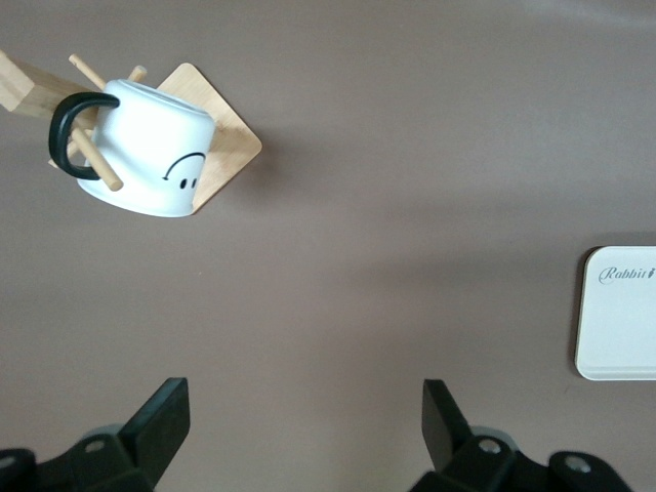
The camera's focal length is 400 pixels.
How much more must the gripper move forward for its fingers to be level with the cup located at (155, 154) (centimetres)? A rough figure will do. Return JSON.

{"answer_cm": 15}

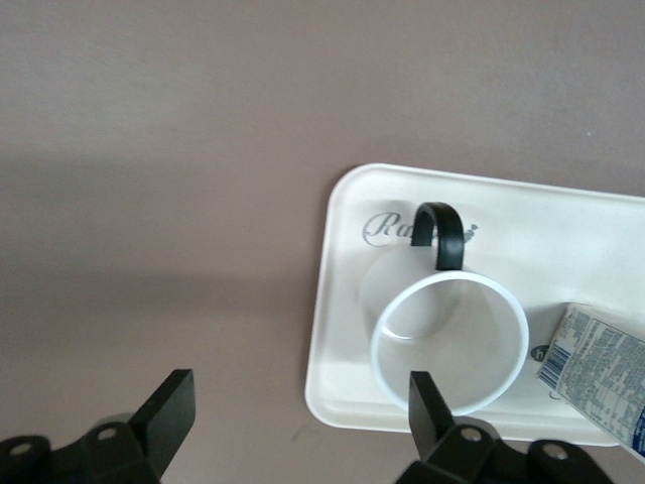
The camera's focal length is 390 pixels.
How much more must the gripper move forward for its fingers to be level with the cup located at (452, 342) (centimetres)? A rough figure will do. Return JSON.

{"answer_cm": 13}

